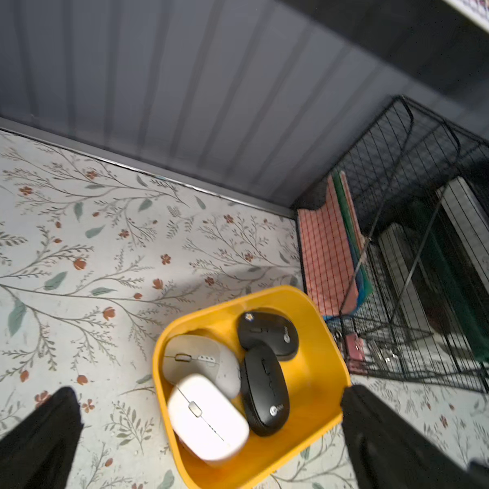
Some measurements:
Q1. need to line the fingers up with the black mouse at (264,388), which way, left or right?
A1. right

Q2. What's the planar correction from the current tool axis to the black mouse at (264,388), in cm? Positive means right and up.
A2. 6.8, -20.5

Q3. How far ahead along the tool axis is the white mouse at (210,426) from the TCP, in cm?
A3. 11.0

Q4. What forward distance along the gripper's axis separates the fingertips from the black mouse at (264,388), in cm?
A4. 15.8

